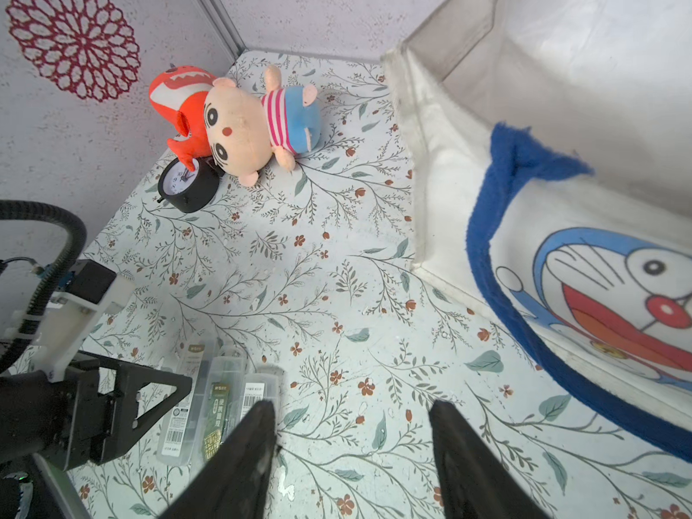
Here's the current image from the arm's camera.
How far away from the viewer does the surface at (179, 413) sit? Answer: Depth: 342mm.
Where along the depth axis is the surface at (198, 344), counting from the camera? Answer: It's 380mm away.
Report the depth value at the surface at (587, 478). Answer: About 232mm from the camera.
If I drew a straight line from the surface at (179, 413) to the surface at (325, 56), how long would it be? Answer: Somewhere around 594mm.
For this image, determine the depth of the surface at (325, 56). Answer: I'd estimate 557mm.
